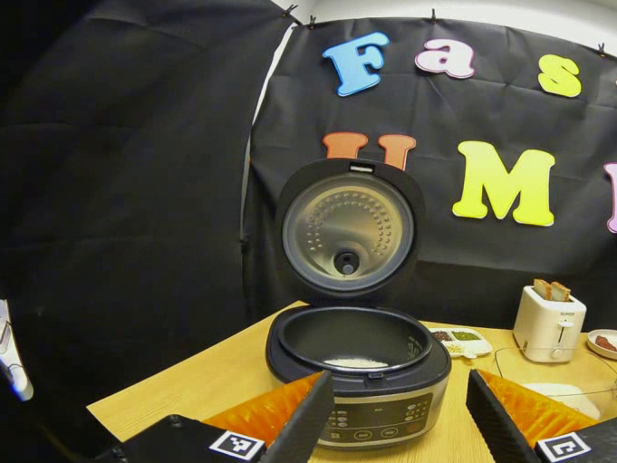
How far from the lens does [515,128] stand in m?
0.684

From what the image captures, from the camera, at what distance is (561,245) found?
0.603m

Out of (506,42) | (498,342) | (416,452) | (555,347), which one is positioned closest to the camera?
(416,452)

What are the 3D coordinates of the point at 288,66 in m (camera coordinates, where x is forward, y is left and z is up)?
(0.985, 0.146, 0.730)

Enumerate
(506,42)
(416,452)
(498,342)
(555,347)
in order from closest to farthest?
(416,452) → (555,347) → (498,342) → (506,42)

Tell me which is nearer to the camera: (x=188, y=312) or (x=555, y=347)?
(x=555, y=347)

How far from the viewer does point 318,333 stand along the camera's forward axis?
1.273 ft

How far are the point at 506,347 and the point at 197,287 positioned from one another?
88.6cm

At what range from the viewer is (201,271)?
2.871 ft

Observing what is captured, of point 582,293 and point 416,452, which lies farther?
point 582,293

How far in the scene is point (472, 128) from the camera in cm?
74.7

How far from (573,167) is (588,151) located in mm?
95

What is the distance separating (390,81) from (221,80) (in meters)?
0.578

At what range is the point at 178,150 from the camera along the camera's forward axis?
0.772 m

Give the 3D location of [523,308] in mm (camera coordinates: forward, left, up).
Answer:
(504, -480, -203)

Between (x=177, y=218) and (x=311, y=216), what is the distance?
56.5cm

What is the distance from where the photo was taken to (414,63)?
825 mm

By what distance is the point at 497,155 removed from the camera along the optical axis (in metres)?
0.710

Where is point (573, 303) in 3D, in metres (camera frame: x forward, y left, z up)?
(0.373, -0.509, -0.161)

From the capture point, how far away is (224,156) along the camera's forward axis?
90.3cm

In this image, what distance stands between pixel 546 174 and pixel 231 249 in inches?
41.37

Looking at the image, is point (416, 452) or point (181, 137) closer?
point (416, 452)

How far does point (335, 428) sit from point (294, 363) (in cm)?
8.6
